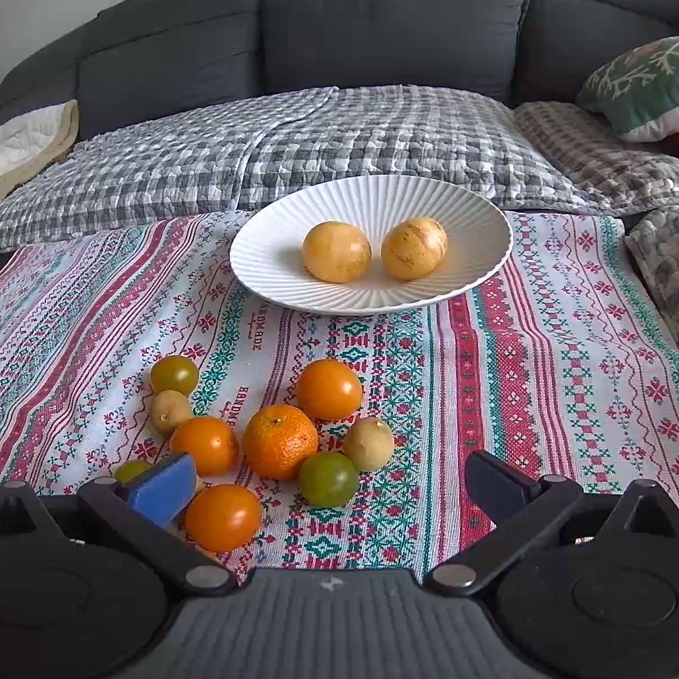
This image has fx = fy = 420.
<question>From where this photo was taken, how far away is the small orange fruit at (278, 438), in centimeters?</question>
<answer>19.6 cm from the camera.</answer>
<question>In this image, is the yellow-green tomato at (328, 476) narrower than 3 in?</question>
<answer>yes</answer>
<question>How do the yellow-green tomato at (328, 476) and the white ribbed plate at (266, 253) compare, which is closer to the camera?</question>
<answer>The yellow-green tomato is the nearer one.</answer>
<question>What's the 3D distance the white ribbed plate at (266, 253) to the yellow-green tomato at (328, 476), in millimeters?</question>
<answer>roughly 200 mm</answer>
